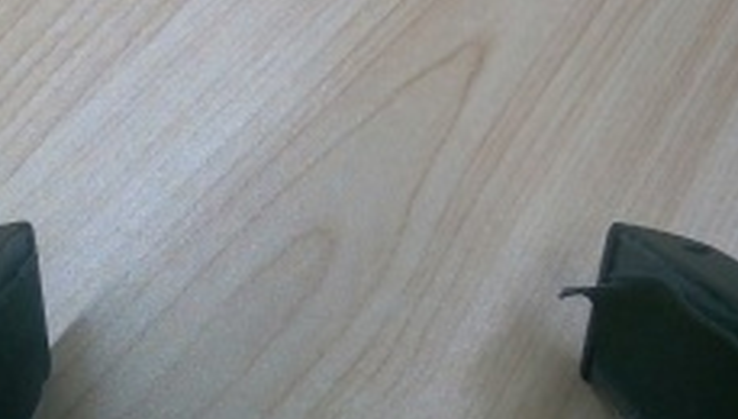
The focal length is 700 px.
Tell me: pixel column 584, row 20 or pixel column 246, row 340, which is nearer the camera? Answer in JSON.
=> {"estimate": "pixel column 246, row 340"}
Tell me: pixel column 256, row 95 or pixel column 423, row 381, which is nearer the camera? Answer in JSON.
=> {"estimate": "pixel column 423, row 381"}
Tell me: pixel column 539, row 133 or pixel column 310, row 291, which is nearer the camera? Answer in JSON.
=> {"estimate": "pixel column 310, row 291"}
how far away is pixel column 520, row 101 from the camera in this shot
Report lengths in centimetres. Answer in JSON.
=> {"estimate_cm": 13.0}
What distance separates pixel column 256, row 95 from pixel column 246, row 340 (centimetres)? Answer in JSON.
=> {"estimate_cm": 4.5}
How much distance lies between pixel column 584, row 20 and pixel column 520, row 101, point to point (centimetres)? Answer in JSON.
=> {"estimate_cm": 2.4}
